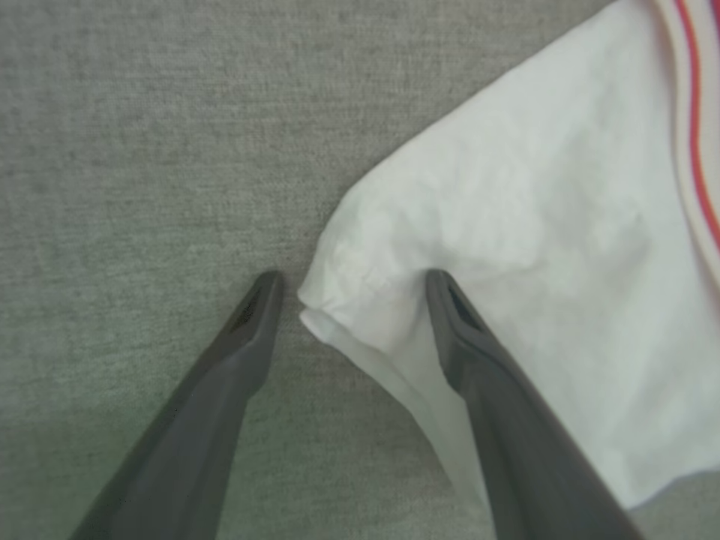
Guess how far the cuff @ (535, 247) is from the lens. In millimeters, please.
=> 110 millimeters.
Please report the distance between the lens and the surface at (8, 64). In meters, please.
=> 0.070 meters.
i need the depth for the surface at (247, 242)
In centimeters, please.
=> 8.7 centimeters.
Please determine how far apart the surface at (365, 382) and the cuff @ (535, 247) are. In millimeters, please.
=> 63 millimeters.
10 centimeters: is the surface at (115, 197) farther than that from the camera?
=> No.
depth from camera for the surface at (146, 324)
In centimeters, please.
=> 8.5 centimeters.
